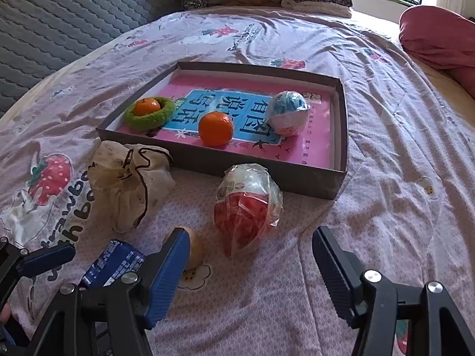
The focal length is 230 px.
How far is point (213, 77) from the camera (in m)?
0.40
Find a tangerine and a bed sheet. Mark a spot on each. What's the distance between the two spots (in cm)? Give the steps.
Tangerine: pixel (216, 128), depth ≈ 24.6 cm
Bed sheet: pixel (247, 25), depth ≈ 65.3 cm
Difference across the image ≈ 43.8 cm
Depth difference = 65.3 − 24.6 = 40.7 cm
Distance = √(difference across the image² + depth difference²) = √(43.8² + 40.7²) = 59.8 cm
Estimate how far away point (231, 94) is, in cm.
35.2
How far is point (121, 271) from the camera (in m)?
0.14
